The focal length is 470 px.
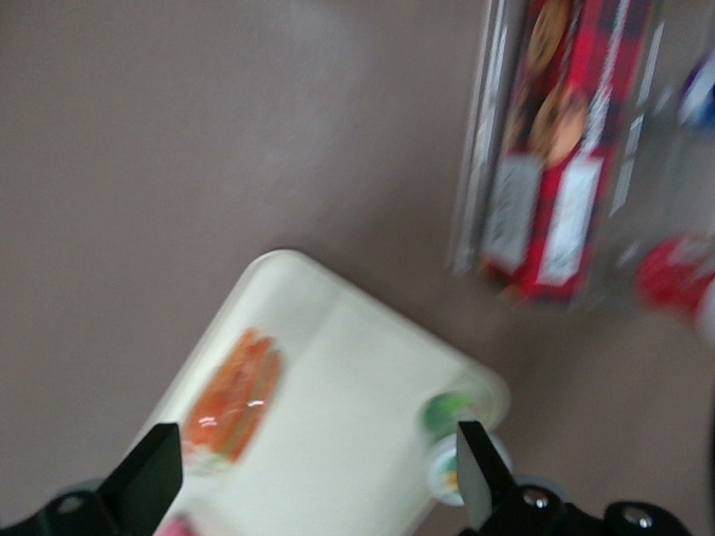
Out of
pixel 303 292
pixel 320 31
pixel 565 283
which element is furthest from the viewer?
pixel 303 292

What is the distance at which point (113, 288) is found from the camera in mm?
407

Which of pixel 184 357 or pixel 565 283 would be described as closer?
pixel 565 283

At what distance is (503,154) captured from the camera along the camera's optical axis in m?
0.366

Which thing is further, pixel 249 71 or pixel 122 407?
pixel 122 407

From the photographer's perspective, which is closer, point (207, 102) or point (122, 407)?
point (207, 102)

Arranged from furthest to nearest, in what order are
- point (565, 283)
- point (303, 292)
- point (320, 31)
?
point (303, 292)
point (320, 31)
point (565, 283)

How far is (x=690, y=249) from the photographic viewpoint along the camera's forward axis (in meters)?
0.385

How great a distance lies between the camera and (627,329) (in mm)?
433

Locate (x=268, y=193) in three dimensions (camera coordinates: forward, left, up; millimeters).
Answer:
(394, 75, 63)

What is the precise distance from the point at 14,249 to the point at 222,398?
222 mm

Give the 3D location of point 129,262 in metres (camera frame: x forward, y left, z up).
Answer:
(0.403, 0.197, 0.005)

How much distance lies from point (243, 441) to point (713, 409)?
453 millimetres

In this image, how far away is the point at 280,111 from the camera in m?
0.380

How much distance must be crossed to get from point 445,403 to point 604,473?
0.187m

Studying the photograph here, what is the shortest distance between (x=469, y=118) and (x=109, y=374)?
1.280ft

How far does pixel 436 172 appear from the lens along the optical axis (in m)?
0.394

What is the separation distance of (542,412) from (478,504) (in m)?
0.376

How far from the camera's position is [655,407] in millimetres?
453

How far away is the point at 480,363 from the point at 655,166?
227 mm

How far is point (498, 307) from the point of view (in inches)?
16.65

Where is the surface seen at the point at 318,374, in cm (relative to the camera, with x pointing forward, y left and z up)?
(43.0, 3.6, -9.8)

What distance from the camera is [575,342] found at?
0.434 metres
